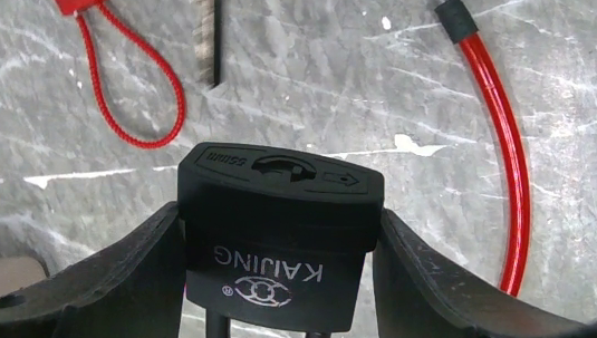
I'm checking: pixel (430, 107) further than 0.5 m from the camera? No.
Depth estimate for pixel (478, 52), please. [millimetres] Approximately 290 mm.
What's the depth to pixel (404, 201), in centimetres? Its depth is about 33.9 cm.
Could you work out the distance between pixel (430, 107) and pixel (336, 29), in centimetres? About 8.1 cm, straight-line.
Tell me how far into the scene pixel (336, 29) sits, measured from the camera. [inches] It's about 12.4 in away.
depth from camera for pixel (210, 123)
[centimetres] About 34.9 cm.
